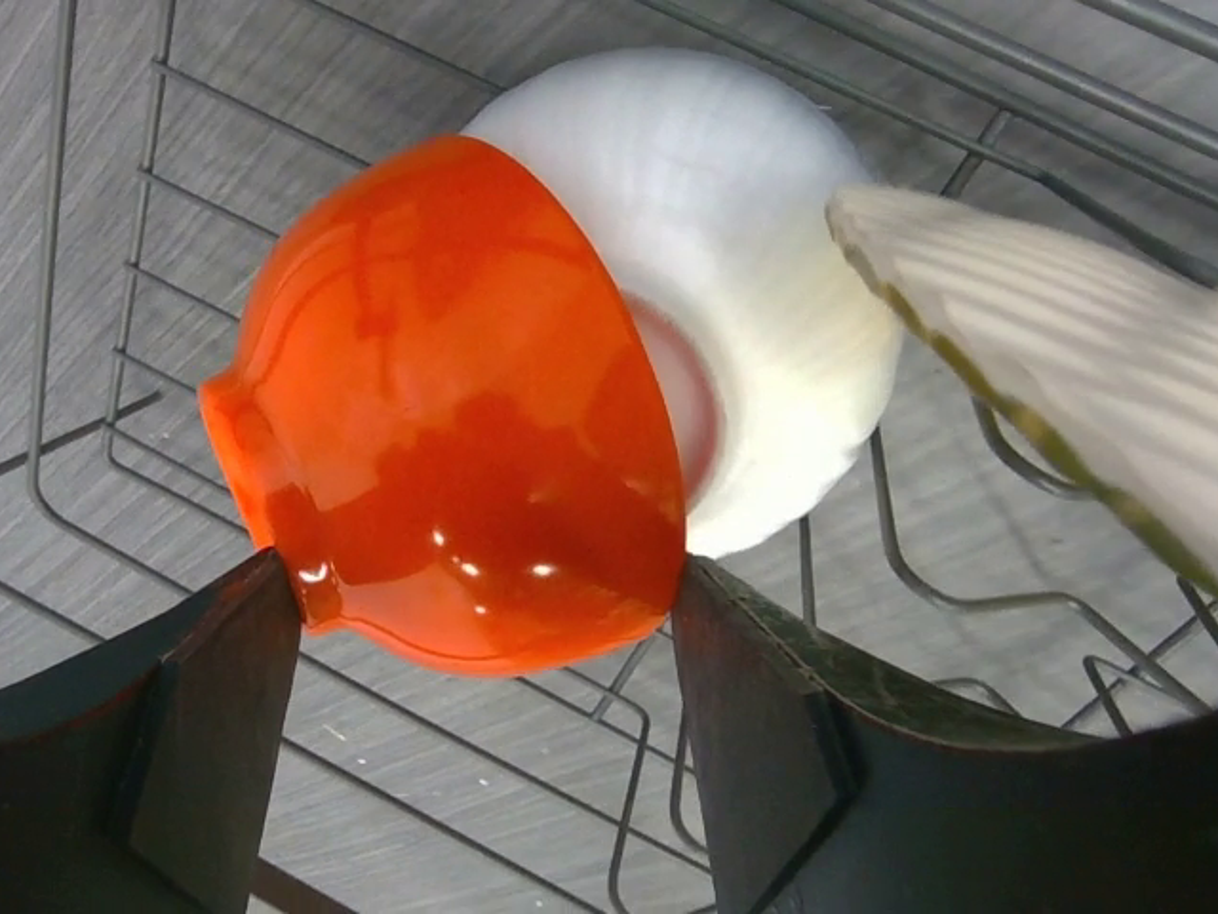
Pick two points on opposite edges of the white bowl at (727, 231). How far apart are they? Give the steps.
Real size ≈ 9.4 cm
Opposite edges: (611, 51), (841, 474)
Size in the image = √((841 - 611)² + (474 - 51)²) = 481 px
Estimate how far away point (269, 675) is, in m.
0.12
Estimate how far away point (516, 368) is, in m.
0.12
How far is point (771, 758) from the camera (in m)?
0.09
